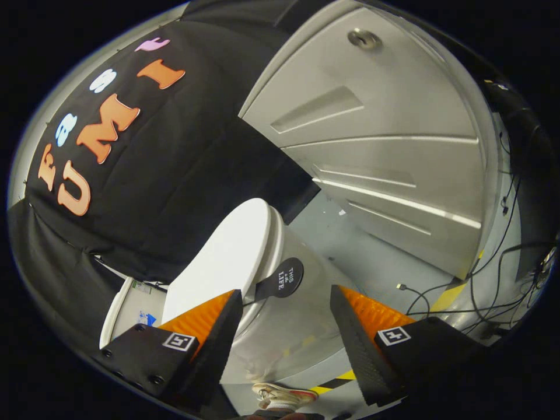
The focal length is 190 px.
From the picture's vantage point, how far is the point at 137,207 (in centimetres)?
84.3

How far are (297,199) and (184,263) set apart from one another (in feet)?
2.984

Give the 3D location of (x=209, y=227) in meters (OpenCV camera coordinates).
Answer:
(-0.417, 0.114, 1.077)

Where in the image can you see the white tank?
[130,309]

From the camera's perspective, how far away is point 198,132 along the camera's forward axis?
0.789 meters

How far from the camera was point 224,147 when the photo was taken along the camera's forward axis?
2.874 ft

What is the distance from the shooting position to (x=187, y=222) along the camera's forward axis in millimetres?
1006

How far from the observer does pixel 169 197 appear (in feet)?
2.927

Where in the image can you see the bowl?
(285,335)

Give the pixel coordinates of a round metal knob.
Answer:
(364, 39)

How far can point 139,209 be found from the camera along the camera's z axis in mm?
852

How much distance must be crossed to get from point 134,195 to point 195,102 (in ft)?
2.057

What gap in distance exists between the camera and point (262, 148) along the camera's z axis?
949 millimetres

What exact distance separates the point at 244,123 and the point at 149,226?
0.838 meters

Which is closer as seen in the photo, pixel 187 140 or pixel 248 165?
pixel 187 140

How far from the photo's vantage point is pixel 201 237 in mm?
1094

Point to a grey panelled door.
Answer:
[384, 151]

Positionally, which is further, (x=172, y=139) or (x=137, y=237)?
(x=137, y=237)

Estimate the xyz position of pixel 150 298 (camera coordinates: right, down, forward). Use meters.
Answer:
(-0.822, 0.621, 0.868)

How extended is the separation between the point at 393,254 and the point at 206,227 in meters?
0.979
